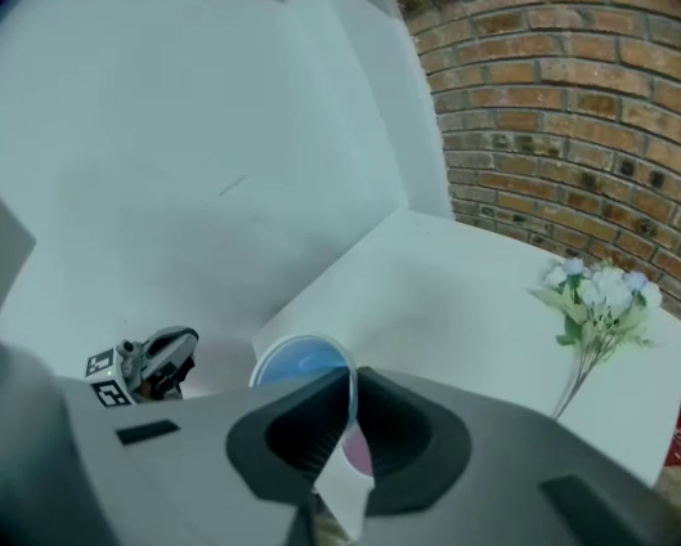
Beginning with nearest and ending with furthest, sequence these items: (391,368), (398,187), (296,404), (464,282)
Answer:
(296,404), (391,368), (464,282), (398,187)

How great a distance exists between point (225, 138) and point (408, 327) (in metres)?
0.584

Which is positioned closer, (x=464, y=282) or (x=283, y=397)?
(x=283, y=397)

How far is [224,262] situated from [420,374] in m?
0.530

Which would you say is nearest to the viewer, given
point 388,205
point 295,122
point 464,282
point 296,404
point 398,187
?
point 296,404

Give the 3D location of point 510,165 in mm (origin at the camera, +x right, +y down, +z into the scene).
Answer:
(451, -292, 369)

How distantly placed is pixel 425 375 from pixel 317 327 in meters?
0.248

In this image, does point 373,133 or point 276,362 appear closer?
point 276,362

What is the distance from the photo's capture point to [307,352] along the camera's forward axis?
0.428 ft

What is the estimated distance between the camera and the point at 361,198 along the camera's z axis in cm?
63.9

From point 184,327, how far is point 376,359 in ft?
1.060

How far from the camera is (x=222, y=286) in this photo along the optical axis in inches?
20.14

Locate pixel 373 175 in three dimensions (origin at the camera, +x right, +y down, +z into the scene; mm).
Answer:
(105, -316, 582)

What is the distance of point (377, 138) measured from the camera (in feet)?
1.487

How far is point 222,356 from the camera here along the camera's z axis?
23.06 inches

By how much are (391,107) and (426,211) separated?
34.8 cm

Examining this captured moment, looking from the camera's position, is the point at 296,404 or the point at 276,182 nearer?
the point at 296,404

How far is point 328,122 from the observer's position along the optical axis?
48.0cm

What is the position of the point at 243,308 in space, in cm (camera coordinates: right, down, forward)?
(-30.1, 11.0, 57.1)

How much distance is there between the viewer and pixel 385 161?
1.631 ft

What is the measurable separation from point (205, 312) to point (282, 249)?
29.8 cm

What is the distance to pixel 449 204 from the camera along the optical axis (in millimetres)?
645

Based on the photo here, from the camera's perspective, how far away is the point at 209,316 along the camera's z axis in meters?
0.520
